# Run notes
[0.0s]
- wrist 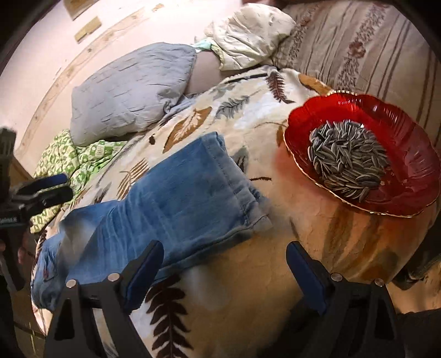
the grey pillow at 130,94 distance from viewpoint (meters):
0.420
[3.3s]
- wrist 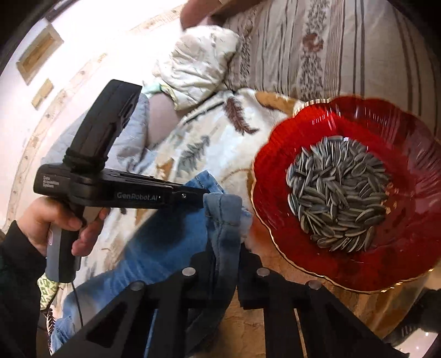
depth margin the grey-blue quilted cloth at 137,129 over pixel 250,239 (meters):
0.316
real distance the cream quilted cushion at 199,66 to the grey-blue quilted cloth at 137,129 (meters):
0.305
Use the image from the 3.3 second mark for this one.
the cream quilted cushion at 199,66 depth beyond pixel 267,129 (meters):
0.203
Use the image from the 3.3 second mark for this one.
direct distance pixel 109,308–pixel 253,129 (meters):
0.305
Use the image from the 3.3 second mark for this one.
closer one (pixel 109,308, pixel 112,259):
pixel 109,308
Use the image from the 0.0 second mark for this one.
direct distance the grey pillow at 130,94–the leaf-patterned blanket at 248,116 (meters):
0.411
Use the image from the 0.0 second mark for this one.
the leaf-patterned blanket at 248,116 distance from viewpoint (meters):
0.301
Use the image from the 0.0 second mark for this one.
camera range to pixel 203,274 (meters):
0.154
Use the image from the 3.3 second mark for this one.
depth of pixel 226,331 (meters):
0.113
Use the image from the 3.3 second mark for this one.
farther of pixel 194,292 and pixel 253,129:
pixel 253,129
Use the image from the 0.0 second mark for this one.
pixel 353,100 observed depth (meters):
0.169
